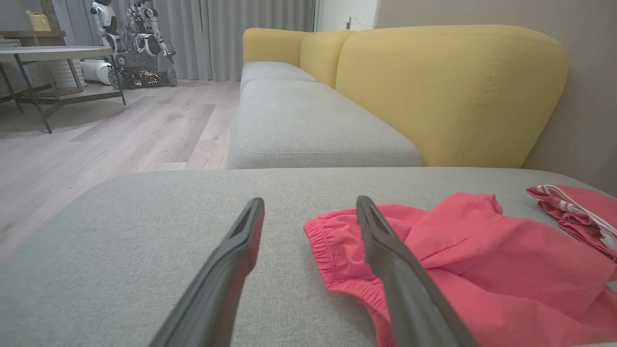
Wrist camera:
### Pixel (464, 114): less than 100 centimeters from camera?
yes

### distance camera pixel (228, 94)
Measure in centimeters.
260.3 centimeters

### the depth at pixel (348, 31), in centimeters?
156.3 centimeters

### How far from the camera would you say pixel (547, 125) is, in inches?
26.3 inches

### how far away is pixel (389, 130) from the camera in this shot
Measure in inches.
30.5 inches

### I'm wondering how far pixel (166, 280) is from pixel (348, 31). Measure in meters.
1.790 meters

